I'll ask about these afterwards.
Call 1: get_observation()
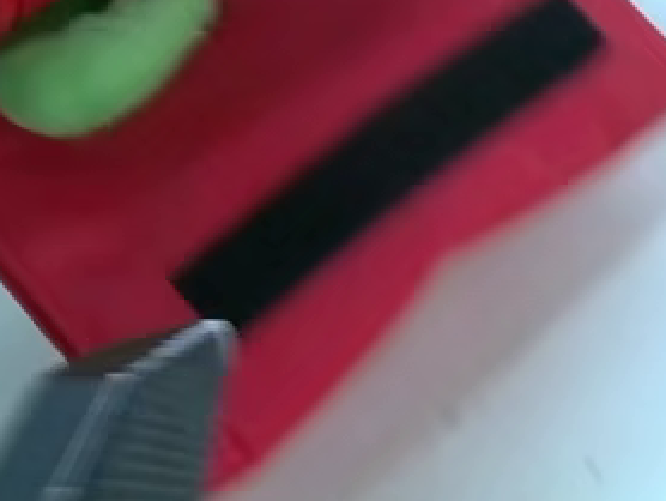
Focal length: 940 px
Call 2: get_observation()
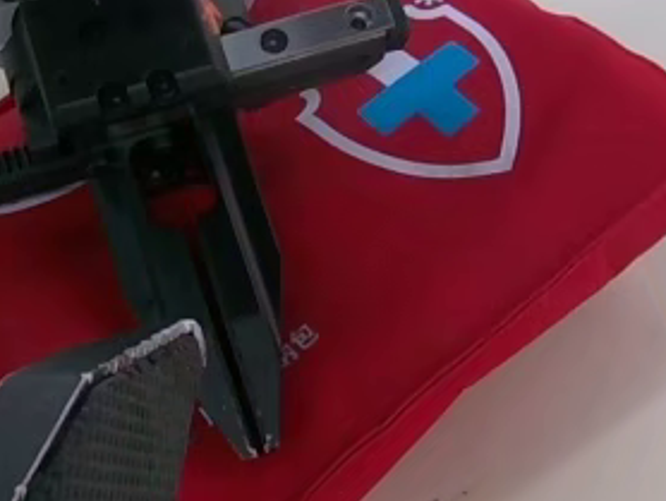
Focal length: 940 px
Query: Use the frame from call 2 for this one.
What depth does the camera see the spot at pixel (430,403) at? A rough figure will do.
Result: 8 inches
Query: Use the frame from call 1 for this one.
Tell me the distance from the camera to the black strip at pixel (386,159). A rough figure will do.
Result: 9 inches
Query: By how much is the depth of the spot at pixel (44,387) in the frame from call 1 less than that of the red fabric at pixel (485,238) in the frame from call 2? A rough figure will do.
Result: 6 inches
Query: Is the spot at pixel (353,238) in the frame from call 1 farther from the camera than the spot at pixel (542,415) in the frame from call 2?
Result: No
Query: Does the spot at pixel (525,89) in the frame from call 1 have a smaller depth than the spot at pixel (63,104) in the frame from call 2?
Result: No
